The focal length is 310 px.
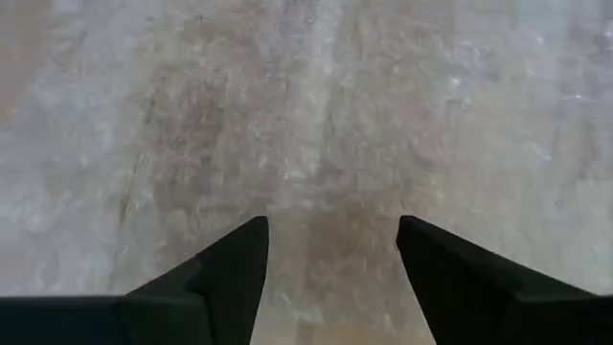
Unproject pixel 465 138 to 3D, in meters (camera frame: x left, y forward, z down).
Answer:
(-0.067, 0.132, -0.016)

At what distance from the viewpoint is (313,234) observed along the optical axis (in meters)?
0.128

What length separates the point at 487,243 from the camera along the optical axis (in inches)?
5.10

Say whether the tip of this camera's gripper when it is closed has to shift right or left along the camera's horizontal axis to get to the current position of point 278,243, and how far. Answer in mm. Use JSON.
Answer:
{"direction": "left", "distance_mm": 23}

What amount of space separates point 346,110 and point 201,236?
7.9cm

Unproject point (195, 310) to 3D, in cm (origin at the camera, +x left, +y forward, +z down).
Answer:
(1.9, 5.1, 2.2)

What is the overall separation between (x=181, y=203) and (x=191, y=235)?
0.53 inches

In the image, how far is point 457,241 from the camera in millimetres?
81

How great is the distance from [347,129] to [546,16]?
0.339 feet

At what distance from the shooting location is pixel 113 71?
0.422 feet

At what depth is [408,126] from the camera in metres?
0.132

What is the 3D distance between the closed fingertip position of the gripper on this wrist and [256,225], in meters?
0.032

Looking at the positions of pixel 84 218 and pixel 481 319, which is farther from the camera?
pixel 84 218

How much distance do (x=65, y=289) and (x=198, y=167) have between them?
72mm

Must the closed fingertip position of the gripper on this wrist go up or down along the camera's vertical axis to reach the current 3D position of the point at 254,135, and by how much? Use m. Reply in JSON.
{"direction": "up", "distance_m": 0.036}

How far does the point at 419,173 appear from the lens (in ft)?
0.428

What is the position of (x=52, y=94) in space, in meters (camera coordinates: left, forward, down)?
(0.107, 0.127, -0.034)

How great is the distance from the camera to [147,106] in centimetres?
12.8

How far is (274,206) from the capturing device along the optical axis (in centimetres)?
12.8

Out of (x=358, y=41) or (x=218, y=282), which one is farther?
(x=358, y=41)

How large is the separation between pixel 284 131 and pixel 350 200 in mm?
39

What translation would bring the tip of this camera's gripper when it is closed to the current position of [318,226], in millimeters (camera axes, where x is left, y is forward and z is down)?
(6, 18, 2)

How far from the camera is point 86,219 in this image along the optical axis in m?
0.125
